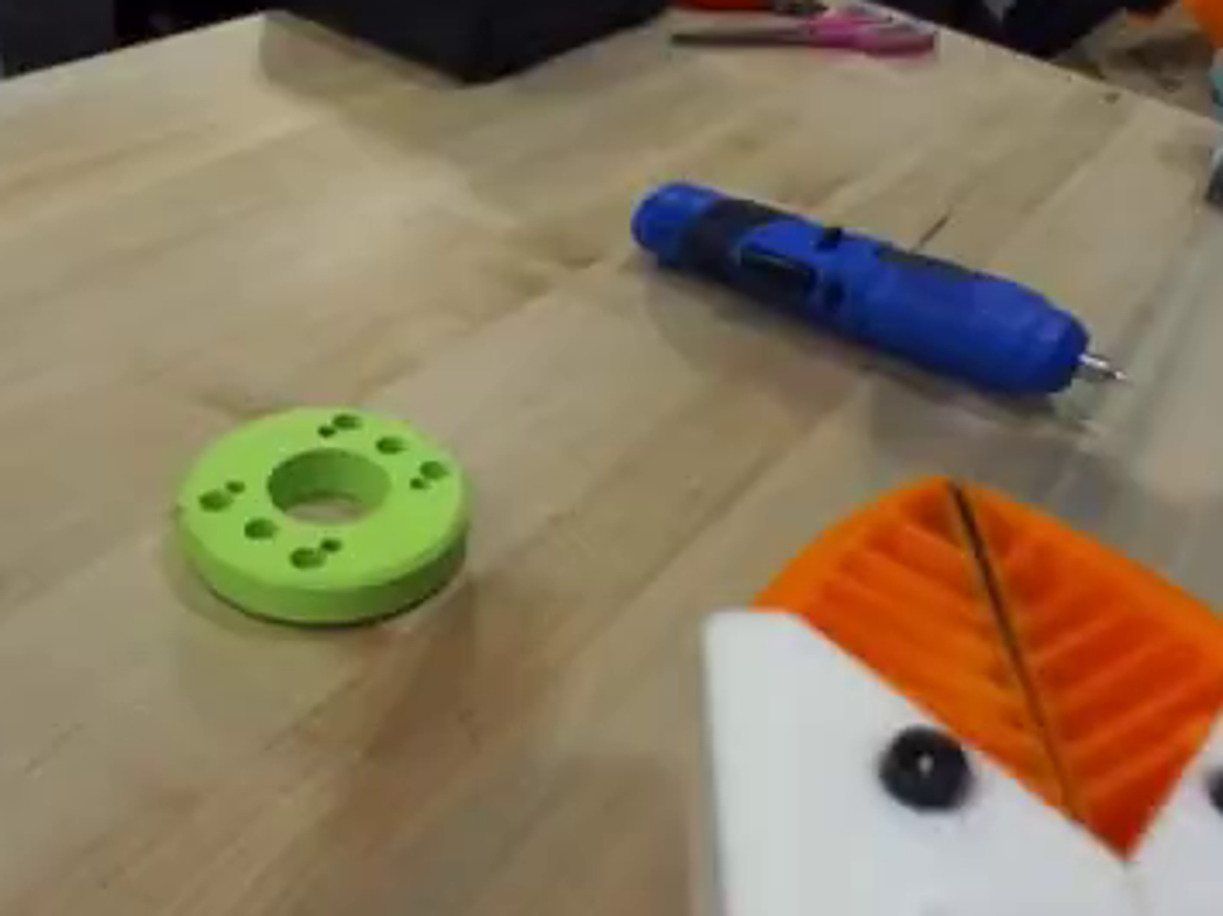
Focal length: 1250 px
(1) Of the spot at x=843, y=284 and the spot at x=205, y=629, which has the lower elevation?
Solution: The spot at x=205, y=629
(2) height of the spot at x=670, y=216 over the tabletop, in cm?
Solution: 2.9 cm
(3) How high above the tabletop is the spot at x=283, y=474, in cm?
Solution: 1.5 cm
